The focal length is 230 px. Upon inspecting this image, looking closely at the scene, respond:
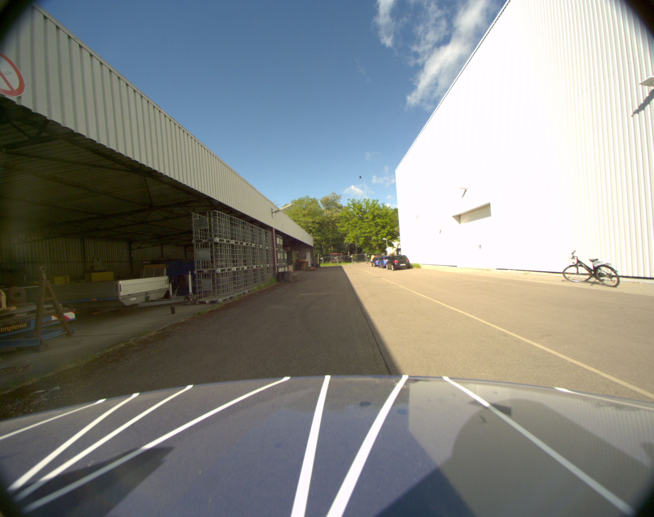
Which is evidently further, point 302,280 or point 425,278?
point 302,280

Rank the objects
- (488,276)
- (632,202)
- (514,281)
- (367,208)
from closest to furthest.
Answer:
(632,202) < (514,281) < (488,276) < (367,208)

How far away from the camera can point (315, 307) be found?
8082mm

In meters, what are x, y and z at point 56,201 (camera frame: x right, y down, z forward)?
(-12.08, -2.65, 10.21)

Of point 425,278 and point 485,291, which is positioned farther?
point 425,278

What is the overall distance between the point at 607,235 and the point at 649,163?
2449 millimetres

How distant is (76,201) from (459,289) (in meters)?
17.6

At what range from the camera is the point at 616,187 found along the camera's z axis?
317 inches

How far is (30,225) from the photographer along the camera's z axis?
12765mm

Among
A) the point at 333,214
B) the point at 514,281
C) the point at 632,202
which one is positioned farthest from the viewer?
the point at 333,214

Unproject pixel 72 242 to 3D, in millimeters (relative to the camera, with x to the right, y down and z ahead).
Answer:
(-18165, -1301, 16329)

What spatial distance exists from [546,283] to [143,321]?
47.5 ft

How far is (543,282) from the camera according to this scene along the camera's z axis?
369 inches

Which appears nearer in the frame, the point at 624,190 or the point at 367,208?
the point at 624,190

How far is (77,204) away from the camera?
10.9 metres

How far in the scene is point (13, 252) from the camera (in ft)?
43.4

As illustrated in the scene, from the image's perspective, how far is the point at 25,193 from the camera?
9.04m

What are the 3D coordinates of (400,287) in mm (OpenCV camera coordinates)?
(3769, 1385, 12062)

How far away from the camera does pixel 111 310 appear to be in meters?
6.38

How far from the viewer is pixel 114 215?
13.2m

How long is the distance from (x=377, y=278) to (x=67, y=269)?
21.8 metres

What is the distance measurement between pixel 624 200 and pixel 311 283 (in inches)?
563

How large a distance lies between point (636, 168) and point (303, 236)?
2643cm
